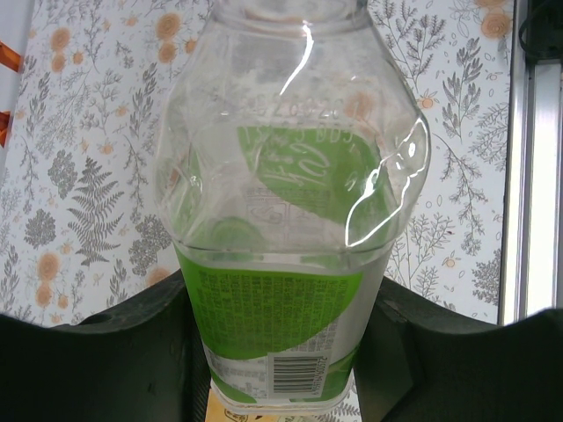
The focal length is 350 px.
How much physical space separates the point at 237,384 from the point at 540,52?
1.354 feet

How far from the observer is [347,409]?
358 millimetres

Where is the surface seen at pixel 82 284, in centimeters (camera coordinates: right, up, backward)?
(-27.4, -10.2, -47.8)

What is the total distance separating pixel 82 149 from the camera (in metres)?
0.51

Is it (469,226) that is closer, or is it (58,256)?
(469,226)

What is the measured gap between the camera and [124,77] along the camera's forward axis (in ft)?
1.64

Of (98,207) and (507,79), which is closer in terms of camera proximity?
(507,79)

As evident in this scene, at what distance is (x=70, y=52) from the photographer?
538 millimetres

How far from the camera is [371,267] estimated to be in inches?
3.03

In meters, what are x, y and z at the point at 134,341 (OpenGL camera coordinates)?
(-0.027, -0.025, -0.065)

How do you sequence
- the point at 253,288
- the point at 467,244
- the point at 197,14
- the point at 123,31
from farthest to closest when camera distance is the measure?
the point at 123,31 > the point at 197,14 > the point at 467,244 > the point at 253,288

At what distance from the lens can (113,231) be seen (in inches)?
18.61

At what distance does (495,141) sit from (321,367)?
34.4cm

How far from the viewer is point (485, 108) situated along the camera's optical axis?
1.155 ft

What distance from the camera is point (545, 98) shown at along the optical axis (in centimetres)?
33.7

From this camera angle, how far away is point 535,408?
0.04 metres

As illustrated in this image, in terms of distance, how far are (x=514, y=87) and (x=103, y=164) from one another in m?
0.52

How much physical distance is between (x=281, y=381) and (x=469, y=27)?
417 millimetres

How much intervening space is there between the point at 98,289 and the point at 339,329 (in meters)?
0.47

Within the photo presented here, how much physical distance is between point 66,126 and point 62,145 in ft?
0.10

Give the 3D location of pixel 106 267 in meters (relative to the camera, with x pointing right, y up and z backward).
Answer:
(-0.236, -0.077, -0.469)

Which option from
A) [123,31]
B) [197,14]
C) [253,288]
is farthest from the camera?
[123,31]

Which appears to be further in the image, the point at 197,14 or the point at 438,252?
the point at 197,14
